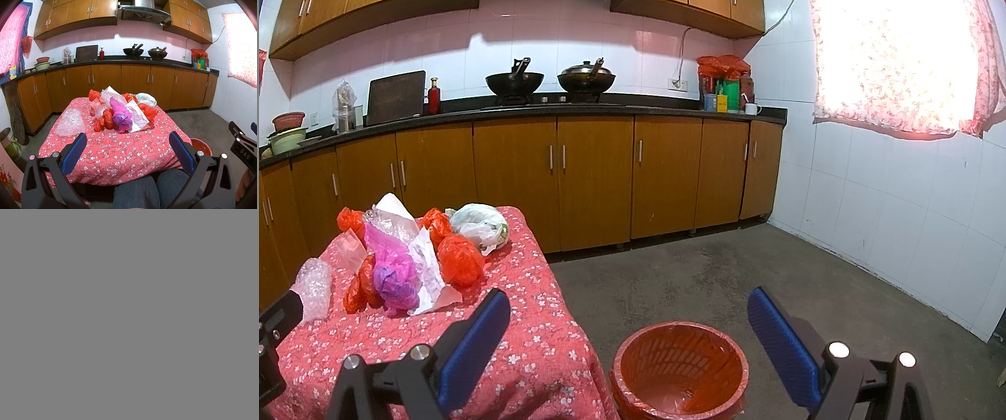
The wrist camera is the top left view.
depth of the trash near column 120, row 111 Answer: 0.369 m.
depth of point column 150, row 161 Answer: 0.242 m.
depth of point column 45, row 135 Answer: 0.890 m.
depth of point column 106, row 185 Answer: 0.226 m.
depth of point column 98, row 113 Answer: 0.398 m.
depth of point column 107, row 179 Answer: 0.220 m.
